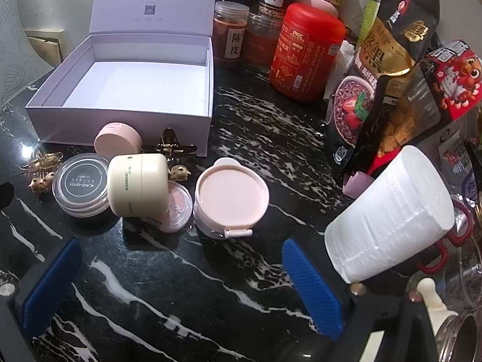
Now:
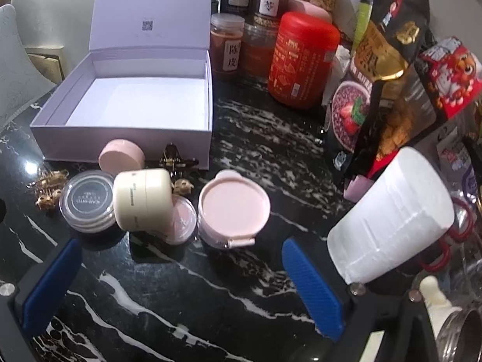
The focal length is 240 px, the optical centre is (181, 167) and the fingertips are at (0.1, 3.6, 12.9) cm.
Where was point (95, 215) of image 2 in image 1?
[88, 199]
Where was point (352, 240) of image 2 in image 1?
[350, 236]
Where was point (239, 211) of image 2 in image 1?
[237, 200]
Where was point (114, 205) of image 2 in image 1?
[108, 189]
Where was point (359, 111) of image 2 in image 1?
[362, 106]
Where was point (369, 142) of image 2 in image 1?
[370, 139]
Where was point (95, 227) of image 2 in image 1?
[88, 211]
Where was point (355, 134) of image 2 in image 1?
[357, 129]
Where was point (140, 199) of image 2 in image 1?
[135, 184]
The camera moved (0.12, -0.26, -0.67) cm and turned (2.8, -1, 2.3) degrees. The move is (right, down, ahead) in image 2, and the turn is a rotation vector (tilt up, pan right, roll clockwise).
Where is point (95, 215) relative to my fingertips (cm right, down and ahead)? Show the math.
Match in image 1: (88, 199)
Lens distortion: small
Without the rotation = (88, 199) rotated by (-2.8, 1, -2.3) degrees = (94, 214)
Parallax in x = 94 - 95 = -1 px, too small to triangulate
Depth ~ 20.9 cm
Right of the camera ~ -8.0 cm
Down from the camera ~ 4.4 cm
From the fingertips = (right, down, depth) - fingertips = (-8.0, 4.4, 20.9) - (0.1, 3.6, 12.9) = (-8.1, 0.8, 8.0) cm
Would the fingertips close on that exact spot? no
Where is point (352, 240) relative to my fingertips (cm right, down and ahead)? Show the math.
Match in image 1: (350, 236)
Lens distortion: too large to triangulate
Depth ~ 17.7 cm
Right of the camera ~ 16.1 cm
Down from the camera ~ 6.8 cm
From the fingertips = (right, down, depth) - fingertips = (16.1, 6.8, 17.7) - (0.1, 3.6, 12.9) = (16.0, 3.2, 4.8) cm
Would the fingertips close on that exact spot? no
